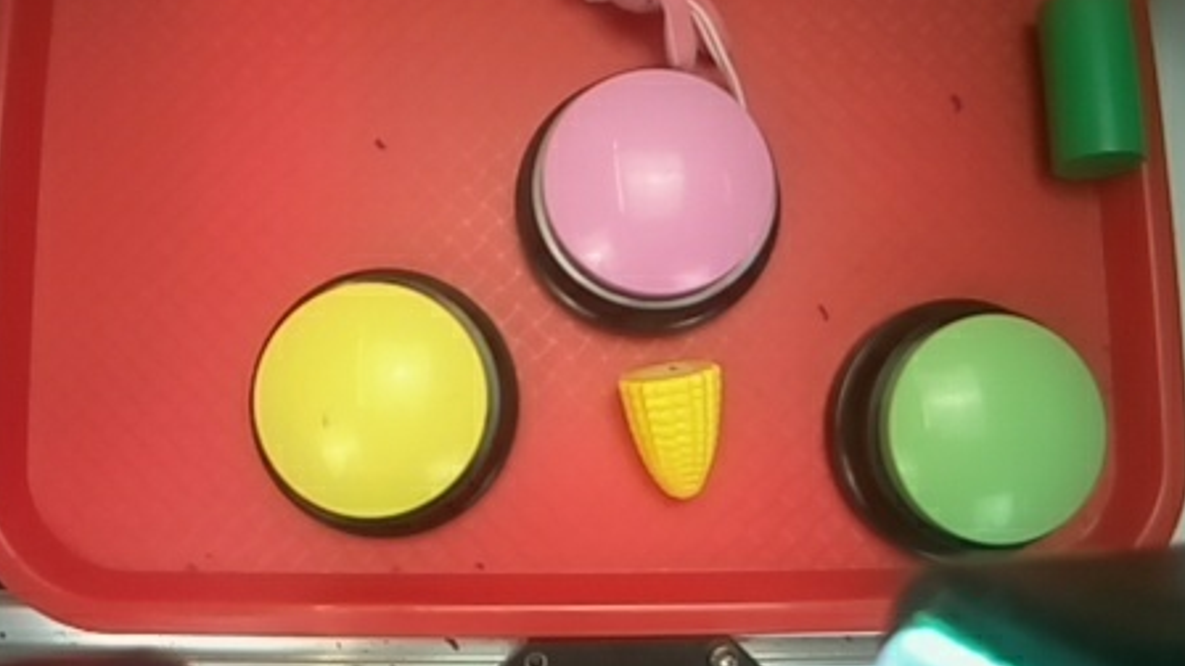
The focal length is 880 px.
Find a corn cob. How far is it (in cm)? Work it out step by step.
Location: (670, 426)
Endpoints: (670, 363), (670, 498)
Size in pixels = 498 - 363 = 135 px
Real size: about 4.3 cm
Depth = focal length * real size / size in pixels = 880 * 4.3 / 135 = 28.0 cm
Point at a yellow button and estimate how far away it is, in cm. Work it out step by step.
Location: (376, 403)
Endpoints: (252, 400), (493, 400)
Size in pixels = 493 - 252 = 241 px
Real size: about 7.2 cm
Depth = focal length * real size / size in pixels = 880 * 7.2 / 241 = 26.3 cm
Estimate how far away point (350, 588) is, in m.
0.29
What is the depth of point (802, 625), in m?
0.28
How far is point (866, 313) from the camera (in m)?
0.29
